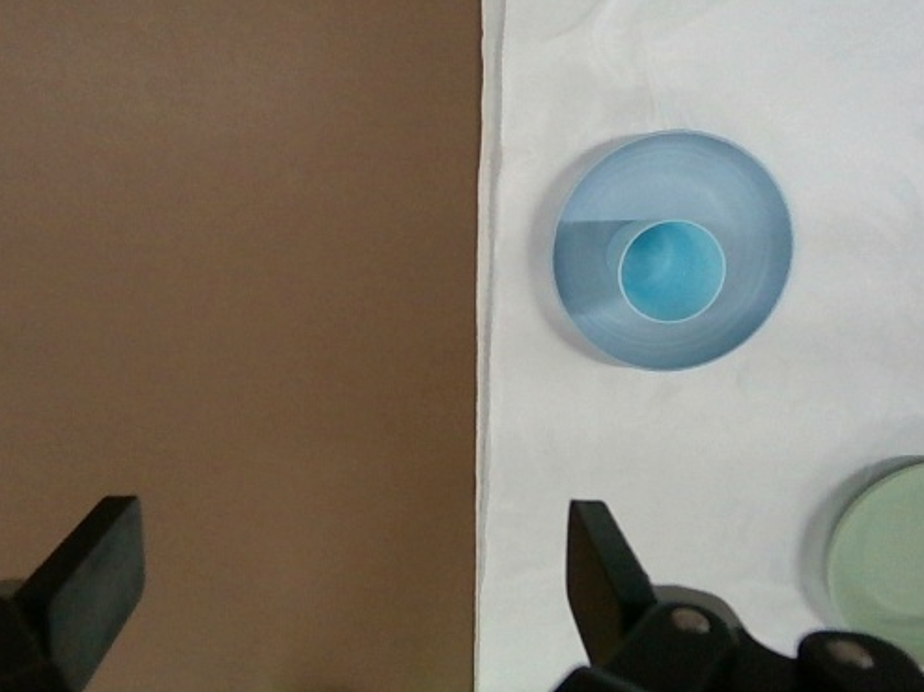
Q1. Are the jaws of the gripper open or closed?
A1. Open

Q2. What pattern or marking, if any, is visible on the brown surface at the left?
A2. None; it appears plain

Q3. Let me know whether the cup near [672, 273] exceeds 20cm in width.
A3. No.

Q4. What depth does the camera see the plate near [740, 215] at? Roughly is fine.
A4. 60cm.

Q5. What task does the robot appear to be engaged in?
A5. Handling or arranging tableware

